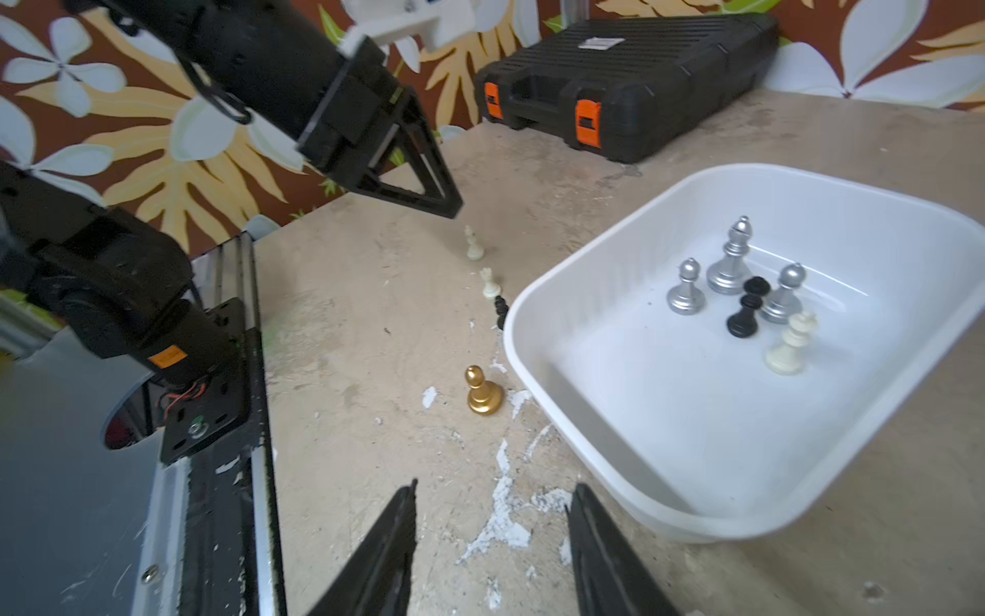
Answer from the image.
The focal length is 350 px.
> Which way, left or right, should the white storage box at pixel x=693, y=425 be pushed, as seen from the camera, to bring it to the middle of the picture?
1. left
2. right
1
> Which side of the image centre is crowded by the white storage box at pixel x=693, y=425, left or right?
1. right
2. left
1
